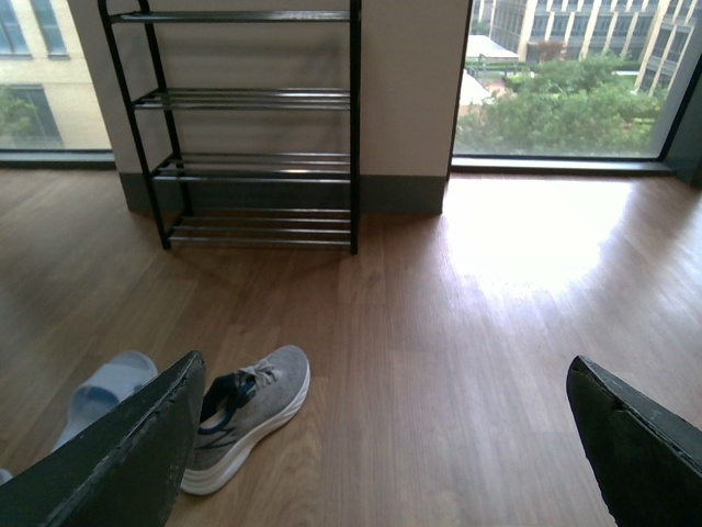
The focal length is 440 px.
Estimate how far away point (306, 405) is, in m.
0.69
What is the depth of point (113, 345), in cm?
79.9
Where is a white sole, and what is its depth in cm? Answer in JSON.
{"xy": [199, 482], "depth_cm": 55.5}
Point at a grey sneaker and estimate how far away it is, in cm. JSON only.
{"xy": [247, 403], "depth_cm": 57.7}
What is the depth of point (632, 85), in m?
1.50
